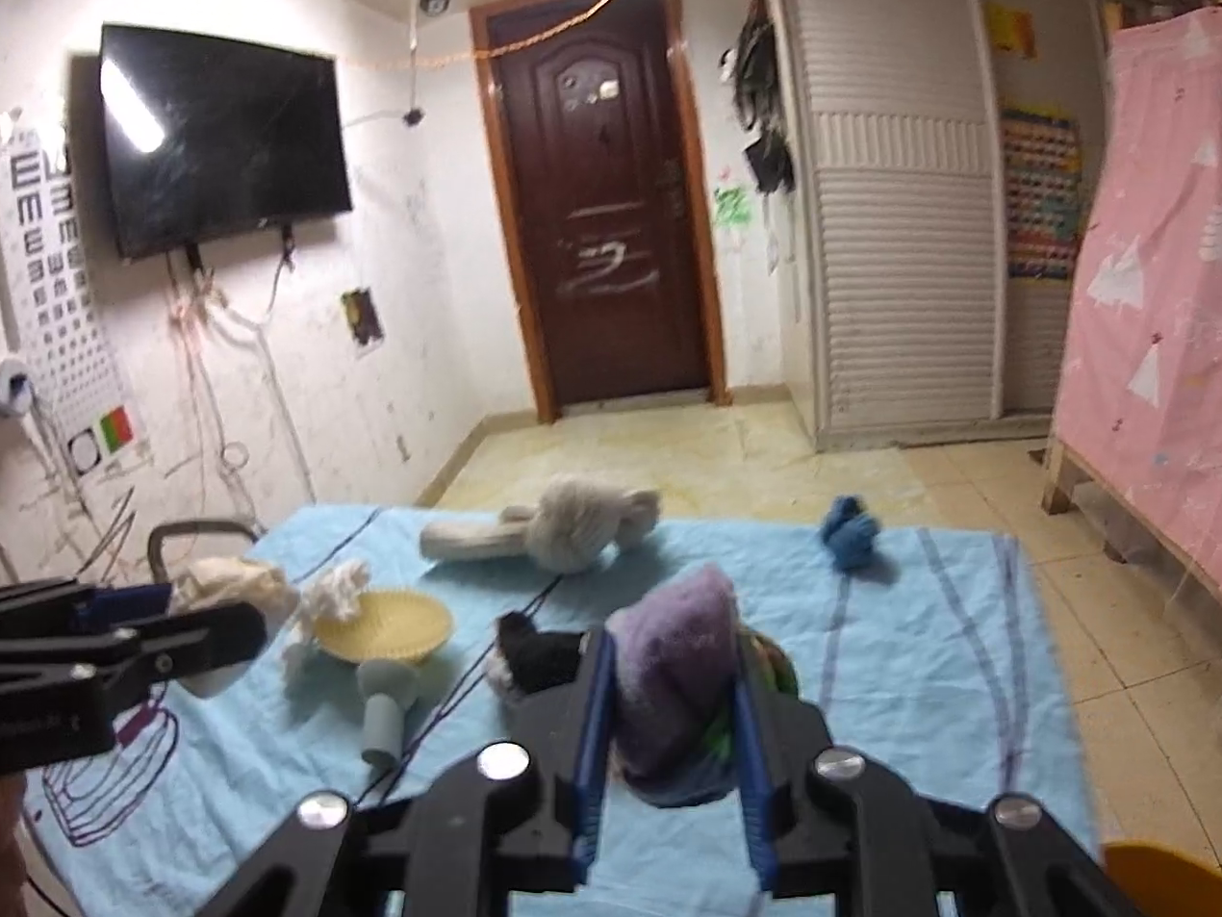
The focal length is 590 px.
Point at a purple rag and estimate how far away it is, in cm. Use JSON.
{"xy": [675, 642], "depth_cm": 10.6}
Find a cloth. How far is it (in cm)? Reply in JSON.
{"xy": [927, 663], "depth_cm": 24.7}
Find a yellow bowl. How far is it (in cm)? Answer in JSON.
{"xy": [397, 624], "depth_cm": 28.6}
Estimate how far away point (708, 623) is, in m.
0.109
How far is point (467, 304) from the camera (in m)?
2.479
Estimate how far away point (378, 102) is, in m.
1.642
